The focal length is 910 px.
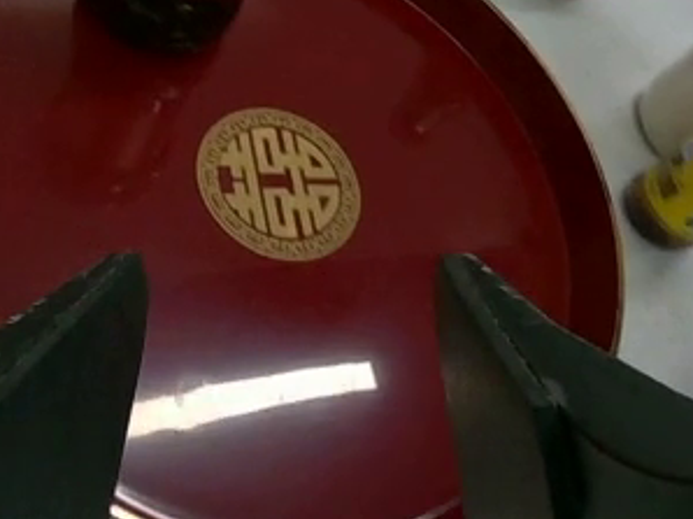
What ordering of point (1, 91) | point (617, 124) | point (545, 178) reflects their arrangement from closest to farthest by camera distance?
point (1, 91) < point (545, 178) < point (617, 124)

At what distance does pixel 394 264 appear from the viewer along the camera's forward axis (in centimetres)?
37.3

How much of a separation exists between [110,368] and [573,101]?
0.39 metres

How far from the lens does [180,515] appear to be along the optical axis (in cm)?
29.4

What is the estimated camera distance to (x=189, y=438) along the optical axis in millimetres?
306

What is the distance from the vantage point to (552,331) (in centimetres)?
10.8

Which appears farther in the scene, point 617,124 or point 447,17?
point 617,124

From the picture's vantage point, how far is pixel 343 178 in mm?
381

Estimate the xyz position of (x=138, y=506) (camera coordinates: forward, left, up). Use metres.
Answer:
(0.288, 0.065, -0.076)

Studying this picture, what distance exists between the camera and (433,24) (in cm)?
44.8

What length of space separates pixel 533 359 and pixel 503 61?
36.3 centimetres

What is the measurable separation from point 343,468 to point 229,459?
0.136 feet

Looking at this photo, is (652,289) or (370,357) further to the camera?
(652,289)

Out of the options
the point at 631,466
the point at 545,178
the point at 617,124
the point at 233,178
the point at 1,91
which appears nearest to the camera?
the point at 631,466

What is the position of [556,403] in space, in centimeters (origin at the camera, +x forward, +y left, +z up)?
(8.7, -2.0, -1.3)

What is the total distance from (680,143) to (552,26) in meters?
0.09

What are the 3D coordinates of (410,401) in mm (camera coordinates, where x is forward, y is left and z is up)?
(348, -24, -53)

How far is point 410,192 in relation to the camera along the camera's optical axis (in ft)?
1.29

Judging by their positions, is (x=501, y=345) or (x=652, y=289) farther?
(x=652, y=289)

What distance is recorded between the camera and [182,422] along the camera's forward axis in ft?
1.01

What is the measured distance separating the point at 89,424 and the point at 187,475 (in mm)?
189

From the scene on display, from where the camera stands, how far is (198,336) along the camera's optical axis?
32.3cm
